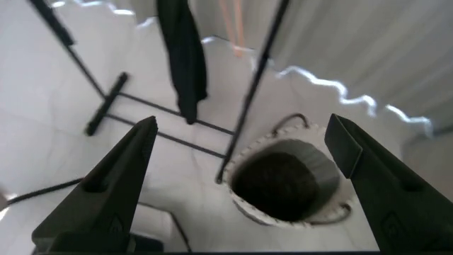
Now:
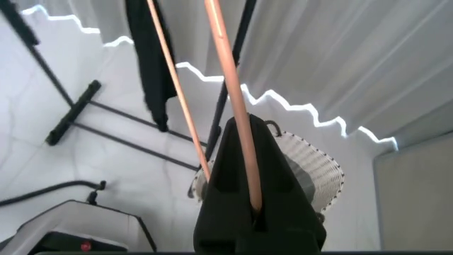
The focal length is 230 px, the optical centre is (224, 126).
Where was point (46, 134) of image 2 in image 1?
[83, 126]
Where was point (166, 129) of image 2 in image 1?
[194, 121]
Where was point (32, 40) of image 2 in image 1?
[68, 40]
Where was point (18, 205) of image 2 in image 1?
[66, 190]
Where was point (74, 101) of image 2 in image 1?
[105, 93]
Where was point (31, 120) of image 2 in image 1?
[69, 112]
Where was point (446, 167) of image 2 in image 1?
out of view
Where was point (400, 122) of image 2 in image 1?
[434, 105]
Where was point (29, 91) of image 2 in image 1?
[65, 85]
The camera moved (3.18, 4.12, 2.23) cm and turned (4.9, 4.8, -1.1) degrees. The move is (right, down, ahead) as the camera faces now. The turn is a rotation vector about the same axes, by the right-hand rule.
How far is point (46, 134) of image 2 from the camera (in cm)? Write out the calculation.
Same point in image 1: (83, 126)
Lens distortion: small
Corrected for the turn = (83, 126) rotated by (-4.9, -4.8, 1.1) degrees = (54, 143)
Disparity in y = 143 - 134 = 9 px, too small to triangulate
Depth: about 109.8 cm
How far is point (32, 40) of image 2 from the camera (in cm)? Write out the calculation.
Same point in image 1: (68, 40)
Lens distortion: small
Corrected for the turn = (68, 40) rotated by (-4.9, -4.8, 1.1) degrees = (45, 54)
Disparity in y = 54 - 40 = 14 px
Pixels from centre = 54 - 126 = -72 px
Depth = (focal length * move down - pixels from centre * move ahead) / disparity = (230 * 4.12 - (-72) * 2.23) / 14 = (947.6 - (-160.56)) / 14 = 1108.16 / 14 = 79.2 cm
